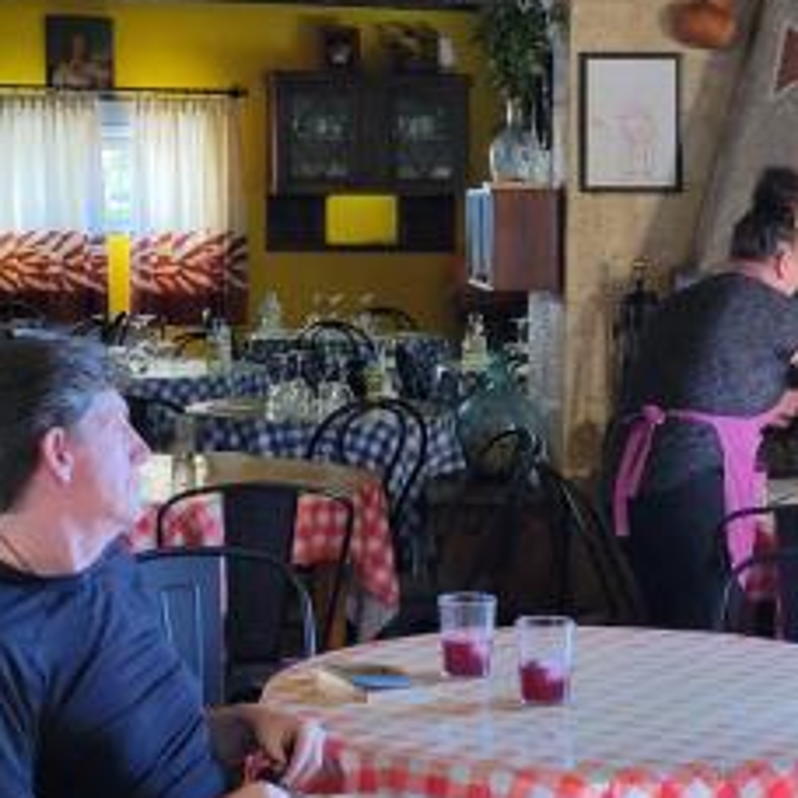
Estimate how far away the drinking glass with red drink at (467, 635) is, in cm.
293.4
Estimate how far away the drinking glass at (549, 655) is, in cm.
279.5
